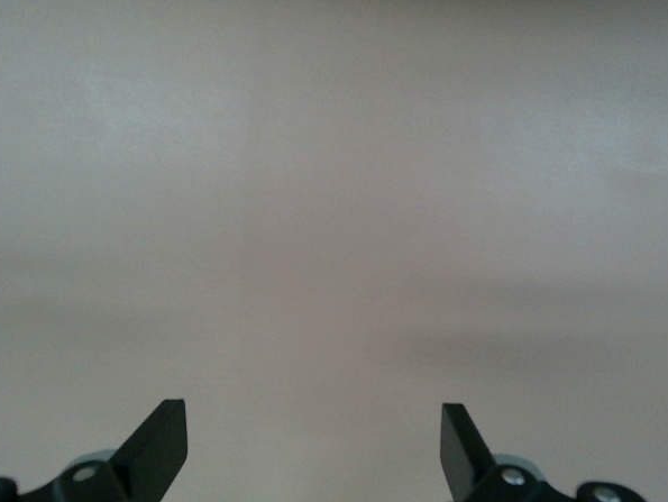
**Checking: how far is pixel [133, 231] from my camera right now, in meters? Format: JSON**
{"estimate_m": 0.562}

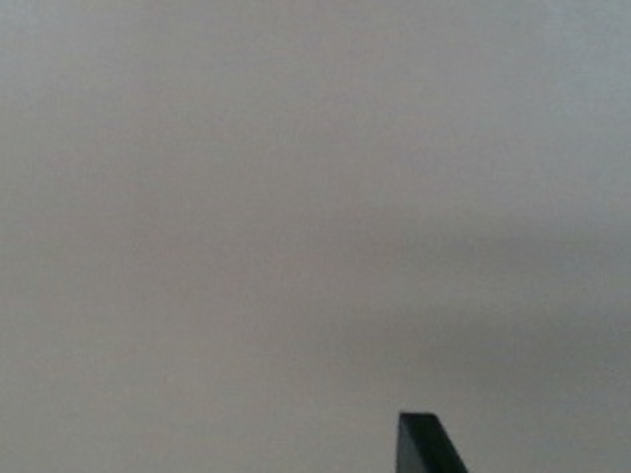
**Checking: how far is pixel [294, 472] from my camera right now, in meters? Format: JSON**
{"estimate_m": 0.619}

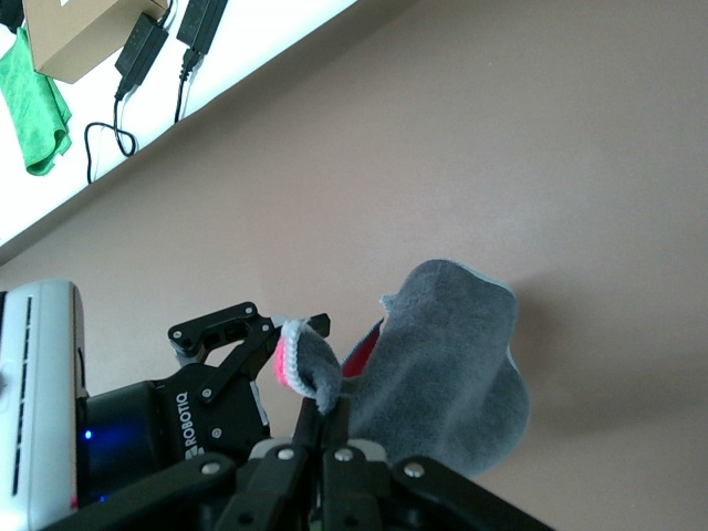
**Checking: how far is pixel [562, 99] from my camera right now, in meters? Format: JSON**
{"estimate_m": 0.439}

